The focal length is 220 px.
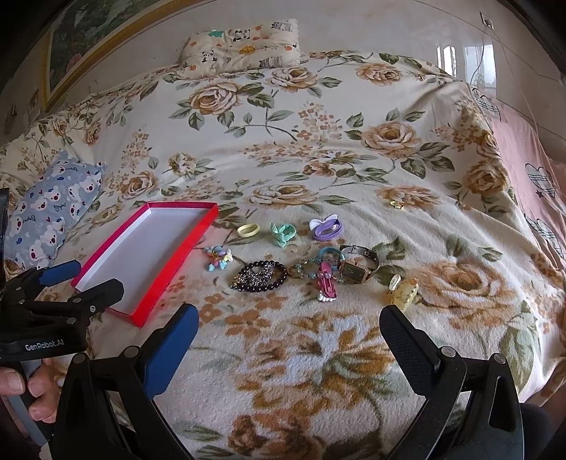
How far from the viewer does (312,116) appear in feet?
1.875

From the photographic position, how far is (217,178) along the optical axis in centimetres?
57.6

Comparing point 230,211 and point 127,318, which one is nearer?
point 127,318

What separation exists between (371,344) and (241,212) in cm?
33.4

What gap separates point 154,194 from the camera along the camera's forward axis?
0.564 metres

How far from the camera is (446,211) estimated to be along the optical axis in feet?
1.135

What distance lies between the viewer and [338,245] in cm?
31.1

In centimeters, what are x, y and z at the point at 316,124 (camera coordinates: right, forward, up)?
(8.8, 57.8, 35.3)

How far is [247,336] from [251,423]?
0.088 meters

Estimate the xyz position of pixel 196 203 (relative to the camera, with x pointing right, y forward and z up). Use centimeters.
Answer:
(-18.9, 42.5, 8.2)

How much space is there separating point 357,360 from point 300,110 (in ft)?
2.107

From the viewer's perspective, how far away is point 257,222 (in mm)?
385

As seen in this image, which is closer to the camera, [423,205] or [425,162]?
[423,205]

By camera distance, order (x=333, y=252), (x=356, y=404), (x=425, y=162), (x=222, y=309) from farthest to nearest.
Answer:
(x=425, y=162) > (x=333, y=252) > (x=222, y=309) > (x=356, y=404)

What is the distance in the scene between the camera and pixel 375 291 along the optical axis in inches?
9.18

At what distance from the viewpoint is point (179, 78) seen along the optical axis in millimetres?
520

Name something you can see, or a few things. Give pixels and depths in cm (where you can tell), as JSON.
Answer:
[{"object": "pink sheet", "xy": [523, 149]}, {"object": "black bead bracelet", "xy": [260, 276]}, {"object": "watch", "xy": [357, 267], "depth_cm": 24.3}, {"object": "pink clip", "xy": [325, 281], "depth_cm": 24.8}]

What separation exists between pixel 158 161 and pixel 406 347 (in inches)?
30.35
